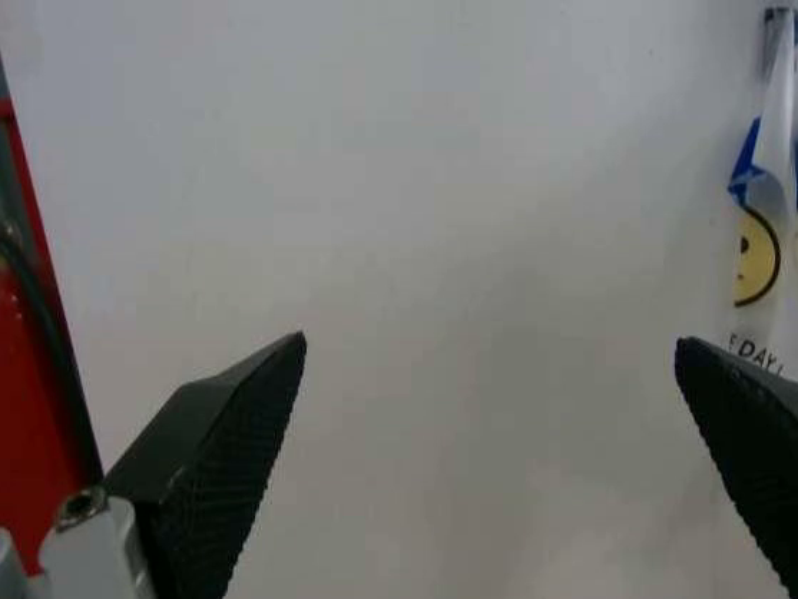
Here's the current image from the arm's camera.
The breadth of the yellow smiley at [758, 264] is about 4.2 centimeters.
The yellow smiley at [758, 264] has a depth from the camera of 48.9 centimeters.
